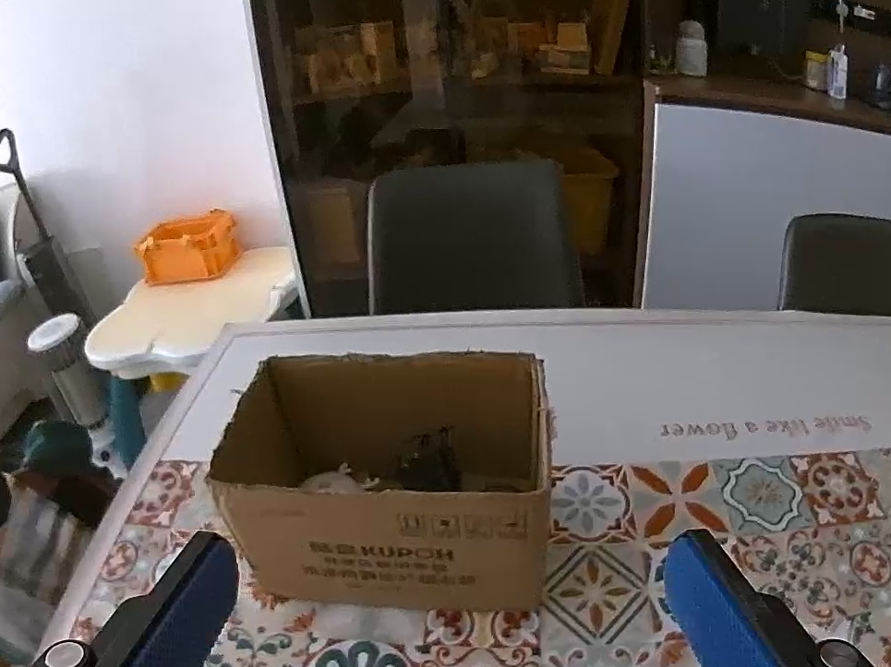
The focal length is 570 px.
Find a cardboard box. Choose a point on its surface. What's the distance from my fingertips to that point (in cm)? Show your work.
Where the fingertips would meet: pixel (456, 537), depth ≈ 12.9 cm
Cardboard box: pixel (392, 558), depth ≈ 38.8 cm
Ahead = object depth − fingertip depth = 38.8 − 12.9 = 25.9 cm
Right of the fingertips ≈ -4.2 cm
Down from the fingertips ≈ 8.9 cm
Distance = √(ahead² + right² + down²) = √(25.9² + (-4.2)² + 8.9²) = 27.7 cm
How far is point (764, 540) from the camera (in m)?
0.451
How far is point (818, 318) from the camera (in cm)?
73.0
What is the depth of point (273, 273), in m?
1.547
